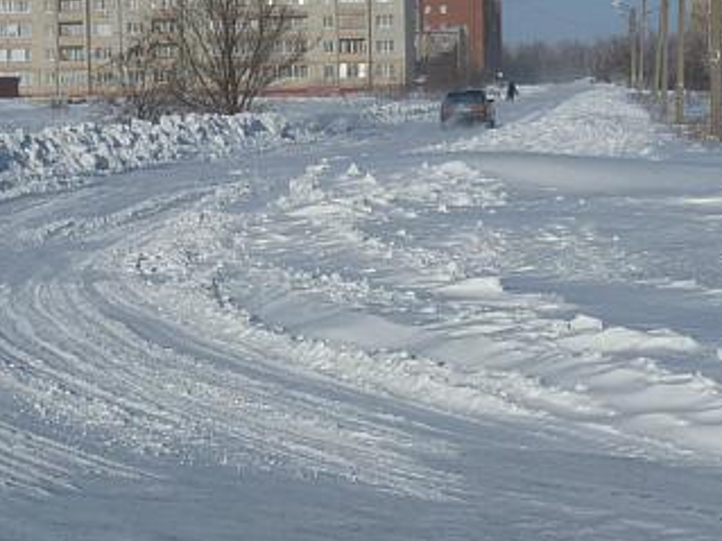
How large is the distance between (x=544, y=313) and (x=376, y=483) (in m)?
4.81

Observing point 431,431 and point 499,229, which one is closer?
point 431,431

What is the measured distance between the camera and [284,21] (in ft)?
190

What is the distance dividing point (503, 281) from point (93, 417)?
5972 mm

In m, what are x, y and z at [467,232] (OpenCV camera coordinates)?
(1.26, -0.46, 18.46)

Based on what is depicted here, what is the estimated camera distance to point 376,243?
17243 millimetres

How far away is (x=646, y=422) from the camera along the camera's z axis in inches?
352

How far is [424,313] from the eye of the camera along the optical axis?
12.6 m

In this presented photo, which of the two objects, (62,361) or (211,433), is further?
(62,361)

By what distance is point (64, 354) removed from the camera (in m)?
11.3

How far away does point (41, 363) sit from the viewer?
10.9m

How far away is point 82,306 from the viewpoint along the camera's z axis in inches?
538

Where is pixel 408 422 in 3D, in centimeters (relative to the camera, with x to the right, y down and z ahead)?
(28, 88, 906)

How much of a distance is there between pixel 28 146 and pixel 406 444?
25.7m

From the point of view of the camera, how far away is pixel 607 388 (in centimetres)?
975

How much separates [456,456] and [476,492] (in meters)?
0.78

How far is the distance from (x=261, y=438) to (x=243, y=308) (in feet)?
15.6

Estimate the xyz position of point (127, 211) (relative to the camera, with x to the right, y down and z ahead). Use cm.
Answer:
(-347, -88, 2280)

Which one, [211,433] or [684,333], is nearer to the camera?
[211,433]

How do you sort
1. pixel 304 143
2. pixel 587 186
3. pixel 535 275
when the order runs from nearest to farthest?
pixel 535 275 < pixel 587 186 < pixel 304 143

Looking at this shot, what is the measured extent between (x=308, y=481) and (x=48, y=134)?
28.4 meters

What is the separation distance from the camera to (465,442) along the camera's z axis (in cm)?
855

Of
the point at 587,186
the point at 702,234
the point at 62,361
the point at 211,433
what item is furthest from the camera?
the point at 587,186
